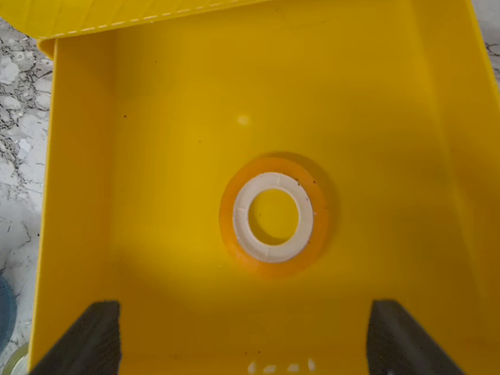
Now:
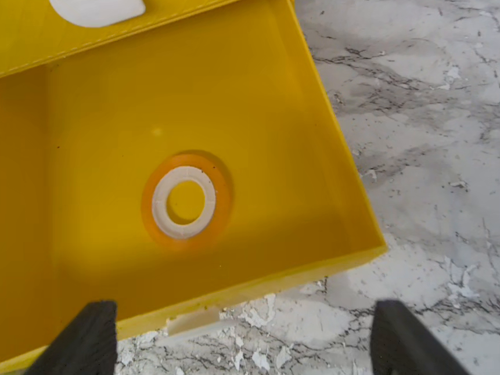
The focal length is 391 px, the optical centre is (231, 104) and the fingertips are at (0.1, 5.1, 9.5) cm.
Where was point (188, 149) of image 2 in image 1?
[285, 152]
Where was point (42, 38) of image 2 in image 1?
out of view
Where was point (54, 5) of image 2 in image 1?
out of view
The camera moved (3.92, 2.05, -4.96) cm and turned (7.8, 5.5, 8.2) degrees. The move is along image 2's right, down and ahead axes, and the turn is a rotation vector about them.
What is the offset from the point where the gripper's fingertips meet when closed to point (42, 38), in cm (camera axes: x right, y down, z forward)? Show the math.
In image 1: out of view, so can't triangulate
Estimated depth ≈ 19.7 cm
Right of the camera ≈ -9.6 cm
Down from the camera ≈ -3.1 cm
Offset = (right, down, depth) − fingertips = (-9.6, -3.1, 19.7) − (0.1, 5.1, 9.5) = (-9.7, -8.2, 10.2) cm
Is that point where the fingertips would close? no
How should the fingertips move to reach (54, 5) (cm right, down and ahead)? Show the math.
In image 1: out of view, so can't triangulate
Estimated depth ≈ 17.3 cm
Right of the camera ≈ -7.9 cm
Down from the camera ≈ -4.1 cm
Offset = (right, down, depth) − fingertips = (-7.9, -4.1, 17.3) − (0.1, 5.1, 9.5) = (-8.0, -9.2, 7.8) cm
Is that point where the fingertips would close? no
